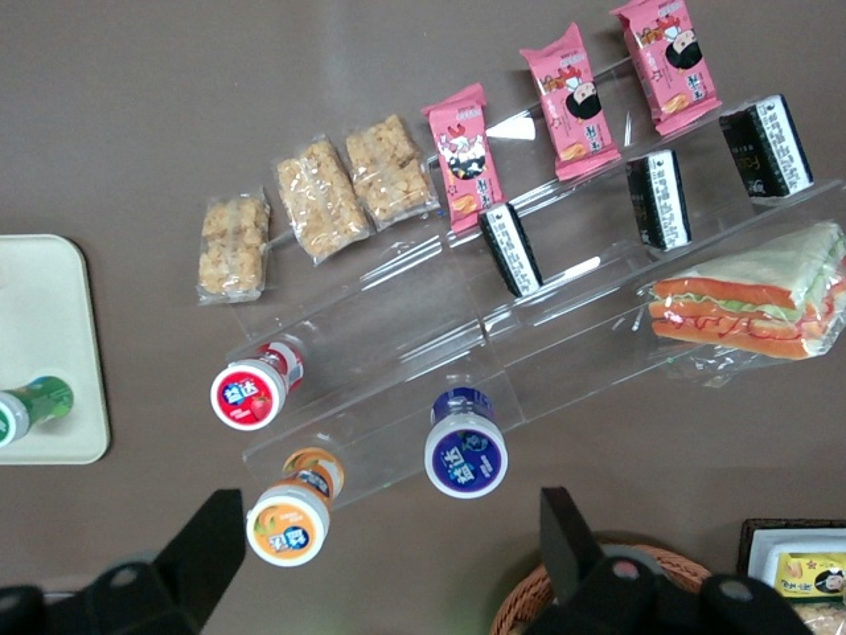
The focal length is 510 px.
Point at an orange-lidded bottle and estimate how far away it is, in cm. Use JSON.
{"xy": [288, 520], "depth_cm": 34.8}
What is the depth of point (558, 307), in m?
0.541
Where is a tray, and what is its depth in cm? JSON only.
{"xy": [40, 304], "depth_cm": 56.9}
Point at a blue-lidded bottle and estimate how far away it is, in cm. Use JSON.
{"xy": [465, 451], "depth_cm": 33.4}
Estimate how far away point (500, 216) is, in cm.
39.2
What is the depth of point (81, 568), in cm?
62.9
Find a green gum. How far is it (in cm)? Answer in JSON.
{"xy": [32, 408], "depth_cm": 52.7}
